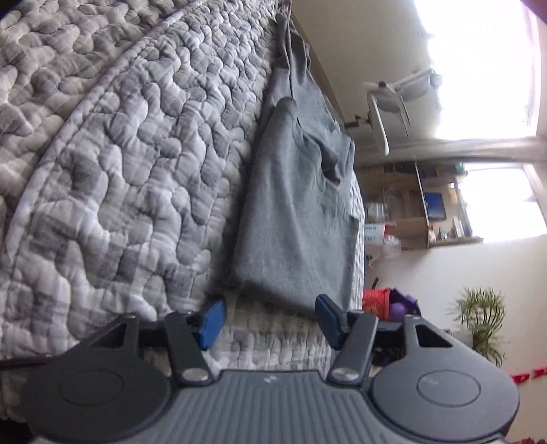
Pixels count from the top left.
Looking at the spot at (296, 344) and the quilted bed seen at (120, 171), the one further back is the spot at (296, 344).
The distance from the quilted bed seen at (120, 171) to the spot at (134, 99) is 4cm.
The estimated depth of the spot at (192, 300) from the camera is 14cm.
